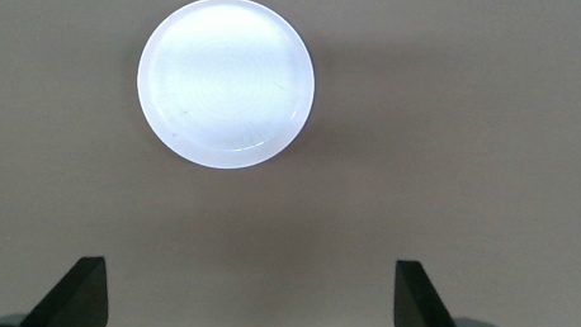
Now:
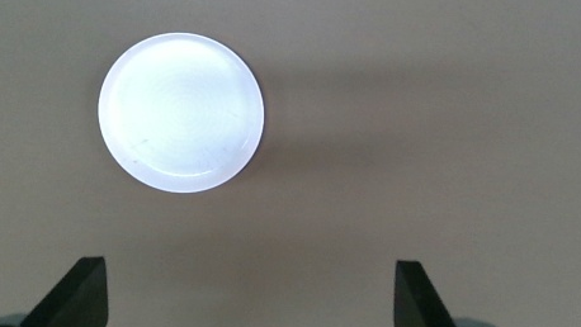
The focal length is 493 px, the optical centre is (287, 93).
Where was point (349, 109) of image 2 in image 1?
[403, 85]
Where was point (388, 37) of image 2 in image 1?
[449, 9]
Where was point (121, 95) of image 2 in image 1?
[161, 63]
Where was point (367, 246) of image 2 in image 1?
[413, 229]
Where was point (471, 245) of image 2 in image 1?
[521, 230]
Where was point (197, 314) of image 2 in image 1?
[232, 295]
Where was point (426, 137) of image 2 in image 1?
[482, 117]
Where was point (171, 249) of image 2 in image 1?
[208, 226]
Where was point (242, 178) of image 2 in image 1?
[287, 154]
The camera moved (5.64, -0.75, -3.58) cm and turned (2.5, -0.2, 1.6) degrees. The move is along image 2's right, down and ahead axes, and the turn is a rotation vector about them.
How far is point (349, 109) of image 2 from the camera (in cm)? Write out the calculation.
Same point in image 1: (403, 85)
Lens distortion: small
With the camera's turn undone = (403, 85) rotated by (-2.5, 0.2, -1.6) degrees = (405, 103)
Shift in x = 405 − 349 = 56 px
Pixels from centre = 405 − 287 = 118 px
Depth = (focal length × move right − pixels from centre × move ahead) / shift = (493 × 5.64 − 118 × (-3.58)) / 56 = (2780.52 − (-422.44)) / 56 = 3202.96 / 56 = 57.2 cm
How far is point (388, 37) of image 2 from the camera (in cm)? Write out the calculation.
Same point in image 1: (449, 9)
Lens distortion: small
With the camera's turn undone = (449, 9) rotated by (-2.5, 0.2, -1.6) degrees = (448, 26)
Shift in x = 448 − 388 = 60 px
Pixels from centre = 448 − 287 = 161 px
Depth = (focal length × move right − pixels from centre × move ahead) / shift = (493 × 5.64 − 161 × (-3.58)) / 60 = (2780.52 − (-576.38)) / 60 = 3356.9 / 60 = 55.9 cm
